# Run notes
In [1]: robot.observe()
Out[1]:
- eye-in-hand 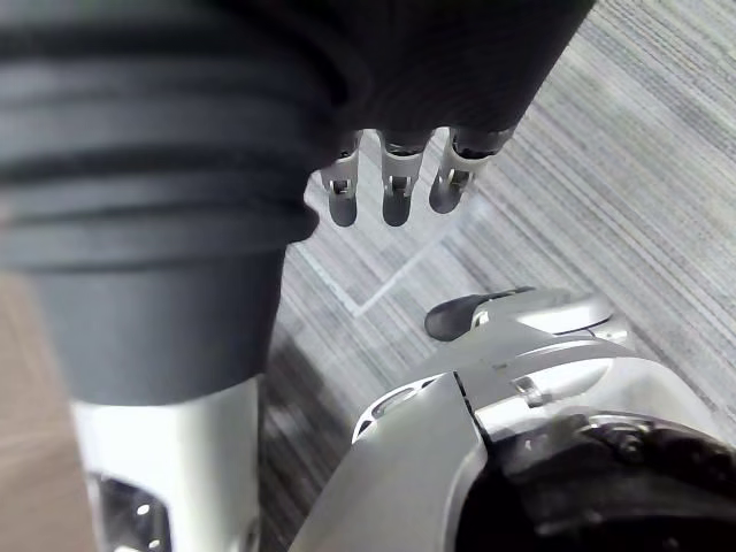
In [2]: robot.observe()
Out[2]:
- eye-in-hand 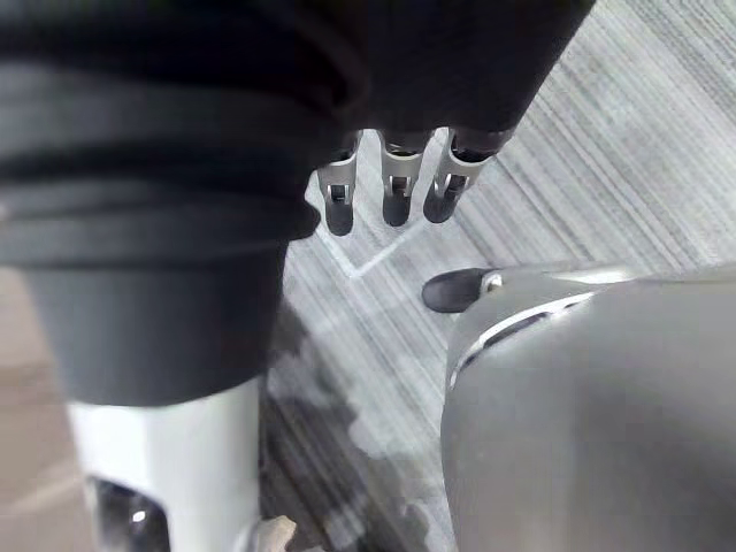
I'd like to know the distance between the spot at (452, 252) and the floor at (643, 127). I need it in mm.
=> 305 millimeters
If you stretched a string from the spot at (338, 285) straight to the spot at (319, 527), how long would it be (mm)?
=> 413 millimeters
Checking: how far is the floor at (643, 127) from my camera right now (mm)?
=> 478 millimeters
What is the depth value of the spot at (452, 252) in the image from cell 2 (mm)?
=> 541 millimeters
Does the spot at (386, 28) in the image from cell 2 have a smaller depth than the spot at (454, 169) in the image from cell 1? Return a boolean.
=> true
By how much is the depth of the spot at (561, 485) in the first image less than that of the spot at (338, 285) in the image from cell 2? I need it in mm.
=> 503 millimeters
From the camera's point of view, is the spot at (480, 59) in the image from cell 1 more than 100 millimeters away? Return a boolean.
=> false
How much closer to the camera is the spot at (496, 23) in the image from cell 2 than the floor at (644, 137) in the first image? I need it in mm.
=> 424 millimeters
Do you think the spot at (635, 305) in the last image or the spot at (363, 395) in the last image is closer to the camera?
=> the spot at (635, 305) in the last image
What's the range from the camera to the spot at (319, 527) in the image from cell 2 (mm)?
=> 591 millimeters
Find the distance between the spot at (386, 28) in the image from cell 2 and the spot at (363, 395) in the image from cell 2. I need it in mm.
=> 555 millimeters
